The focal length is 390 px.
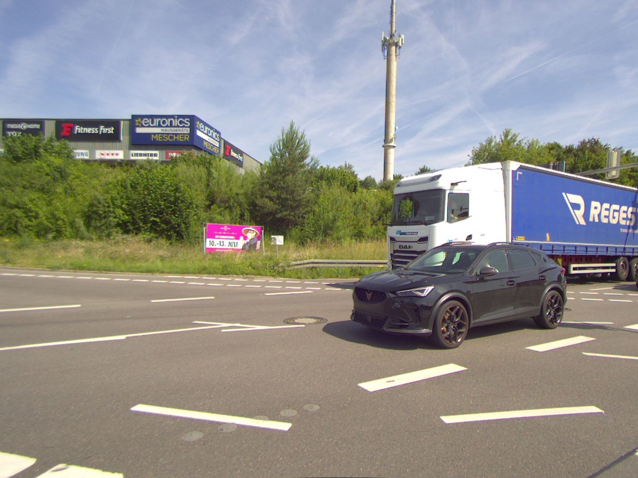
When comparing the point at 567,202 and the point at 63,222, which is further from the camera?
the point at 63,222

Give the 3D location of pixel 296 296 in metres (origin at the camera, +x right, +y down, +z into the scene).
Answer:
(-0.58, 1.46, 10.38)

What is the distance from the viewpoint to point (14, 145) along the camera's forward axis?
84.2 ft

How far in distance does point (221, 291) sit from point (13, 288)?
5353 mm

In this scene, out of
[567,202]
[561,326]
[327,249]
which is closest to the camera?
[561,326]

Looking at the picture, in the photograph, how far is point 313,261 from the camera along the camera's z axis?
684 inches

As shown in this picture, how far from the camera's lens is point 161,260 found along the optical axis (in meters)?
17.1

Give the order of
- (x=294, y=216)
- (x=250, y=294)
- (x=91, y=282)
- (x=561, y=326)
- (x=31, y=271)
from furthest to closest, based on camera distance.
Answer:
(x=294, y=216) → (x=31, y=271) → (x=91, y=282) → (x=250, y=294) → (x=561, y=326)

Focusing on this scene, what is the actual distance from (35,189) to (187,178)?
8.30 m

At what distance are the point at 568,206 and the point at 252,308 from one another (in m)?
12.2

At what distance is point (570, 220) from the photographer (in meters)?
14.0

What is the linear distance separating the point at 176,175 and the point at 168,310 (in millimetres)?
18121

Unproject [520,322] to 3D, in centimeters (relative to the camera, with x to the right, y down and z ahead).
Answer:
(376, 150, 710)

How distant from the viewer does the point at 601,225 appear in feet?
49.4

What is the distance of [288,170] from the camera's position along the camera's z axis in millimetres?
29502

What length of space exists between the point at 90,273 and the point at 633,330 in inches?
643

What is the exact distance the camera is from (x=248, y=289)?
11.9m

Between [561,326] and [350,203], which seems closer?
[561,326]

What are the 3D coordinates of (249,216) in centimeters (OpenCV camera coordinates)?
(-543, -171, 3139)

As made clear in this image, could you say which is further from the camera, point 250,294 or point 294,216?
point 294,216

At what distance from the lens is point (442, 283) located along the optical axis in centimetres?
584

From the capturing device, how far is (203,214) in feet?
83.8

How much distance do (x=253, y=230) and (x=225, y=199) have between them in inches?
238
